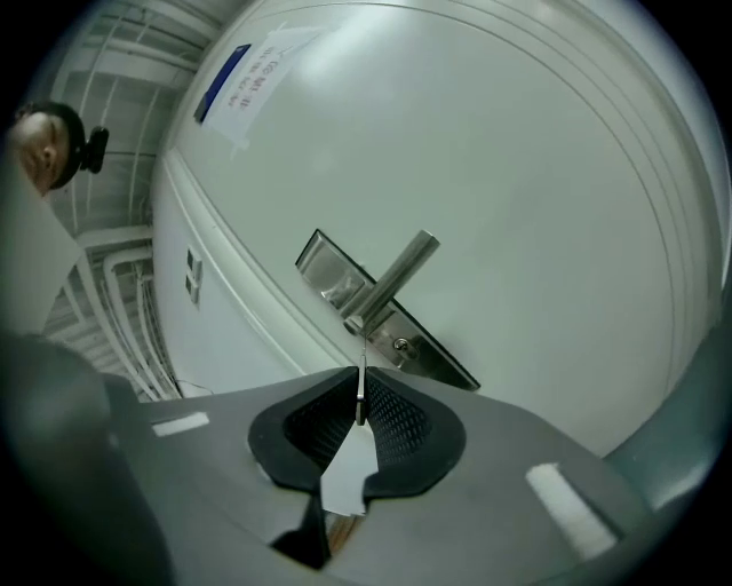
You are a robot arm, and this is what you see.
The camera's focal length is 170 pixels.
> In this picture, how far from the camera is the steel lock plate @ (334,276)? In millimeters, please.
Close to 225 mm.
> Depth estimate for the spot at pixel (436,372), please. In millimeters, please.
About 208 mm from the camera.
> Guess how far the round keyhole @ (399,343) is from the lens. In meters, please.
Roughly 0.216 m from the viewpoint.
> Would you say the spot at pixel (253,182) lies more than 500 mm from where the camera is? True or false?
False.
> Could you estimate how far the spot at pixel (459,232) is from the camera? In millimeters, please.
171 mm or so.
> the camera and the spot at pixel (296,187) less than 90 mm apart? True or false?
False.
